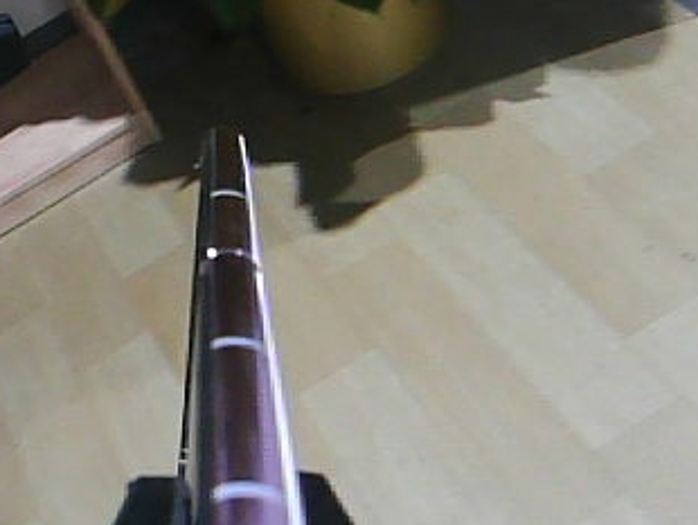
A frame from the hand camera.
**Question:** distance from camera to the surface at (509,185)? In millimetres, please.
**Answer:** around 1610 mm

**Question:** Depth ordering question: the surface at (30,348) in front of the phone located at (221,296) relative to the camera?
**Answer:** nope

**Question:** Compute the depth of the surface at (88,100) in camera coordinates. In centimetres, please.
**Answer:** around 188.0 cm

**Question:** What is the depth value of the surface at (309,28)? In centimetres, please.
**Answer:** around 170.8 cm

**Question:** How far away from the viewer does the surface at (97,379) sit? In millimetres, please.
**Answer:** around 1568 mm

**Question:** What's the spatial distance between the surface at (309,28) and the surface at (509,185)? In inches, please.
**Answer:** around 15.4 in

